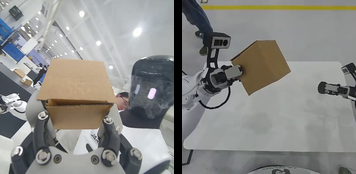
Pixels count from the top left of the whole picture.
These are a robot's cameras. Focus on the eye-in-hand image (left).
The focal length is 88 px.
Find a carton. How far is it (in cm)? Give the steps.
Location: (75, 85)
Edge pixels: (38, 94), (114, 94)
Size in the image = 114 - 38 = 76 px
Actual size ≈ 8.4 cm
Depth = focal length × actual size / size in the image = 88 × 8.4 / 76 = 9.7 cm
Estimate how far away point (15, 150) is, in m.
0.070
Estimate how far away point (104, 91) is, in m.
0.100
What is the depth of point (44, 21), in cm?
603.4
